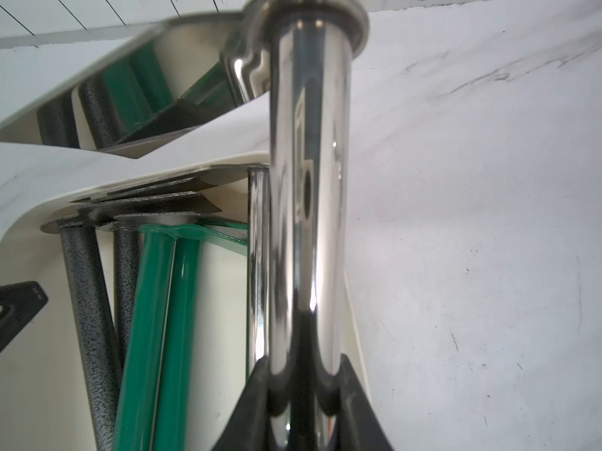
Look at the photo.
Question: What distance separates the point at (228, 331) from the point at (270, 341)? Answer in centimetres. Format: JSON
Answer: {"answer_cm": 18.5}

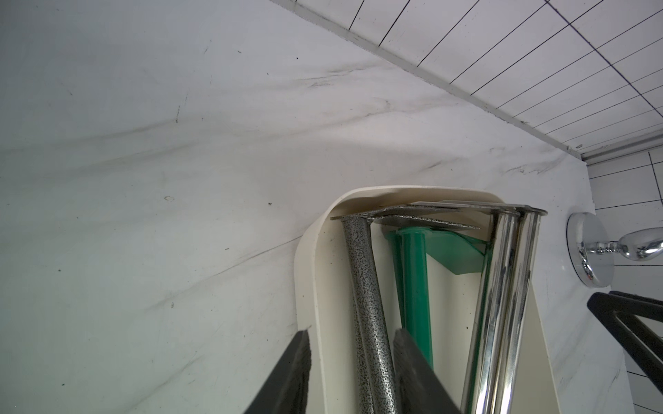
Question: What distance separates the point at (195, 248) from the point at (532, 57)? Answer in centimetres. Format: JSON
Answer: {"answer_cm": 52.1}

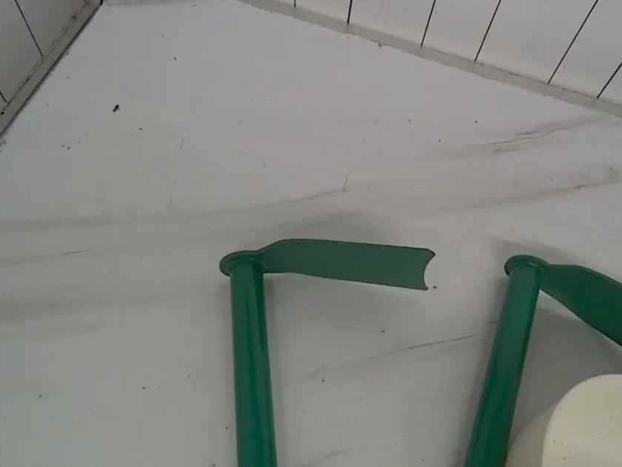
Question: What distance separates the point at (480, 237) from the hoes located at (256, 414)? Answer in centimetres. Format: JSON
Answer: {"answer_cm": 21.0}

